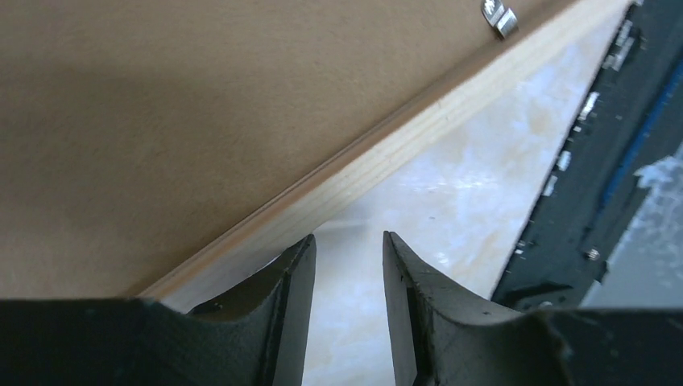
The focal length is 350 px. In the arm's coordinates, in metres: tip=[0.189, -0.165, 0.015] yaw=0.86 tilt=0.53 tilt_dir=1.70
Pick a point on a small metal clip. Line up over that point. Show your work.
Small metal clip: at (499, 16)
Where the gripper would land: (340, 227)
Gap right in the picture ≈ 0.064 m
Gap up in the picture ≈ 0.085 m
Picture right, in the arm's axes = (cos(yaw), sin(yaw)) = (cos(0.86), sin(0.86)) = (0.652, 0.758)
Picture up, in the arm's axes = (-sin(yaw), cos(yaw)) = (-0.758, 0.652)
Move = gap right * picture right + gap up * picture up = 0.064 * (0.652, 0.758) + 0.085 * (-0.758, 0.652) = (-0.023, 0.104) m
Target = tip + move = (0.189, -0.165) + (-0.023, 0.104) = (0.166, -0.061) m
Distance to move = sqrt((-0.023)^2 + 0.104^2) = 0.107 m
Already lined up (within 0.02 m)? 0.107 >= 0.02, so no
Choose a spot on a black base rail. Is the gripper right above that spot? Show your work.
Black base rail: at (565, 160)
Where the gripper would land: (340, 227)
Gap right in the picture ≈ 0.142 m
Gap up in the picture ≈ 0.010 m
Picture right, in the arm's axes = (cos(yaw), sin(yaw)) = (cos(0.86), sin(0.86)) = (0.652, 0.758)
Picture up, in the arm's axes = (-sin(yaw), cos(yaw)) = (-0.758, 0.652)
Move = gap right * picture right + gap up * picture up = 0.142 * (0.652, 0.758) + 0.010 * (-0.758, 0.652) = (0.085, 0.114) m
Target = tip + move = (0.189, -0.165) + (0.085, 0.114) = (0.274, -0.051) m
Distance to move = sqrt(0.085^2 + 0.114^2) = 0.142 m
Lined up (within 0.02 m)? 0.142 >= 0.02, so no
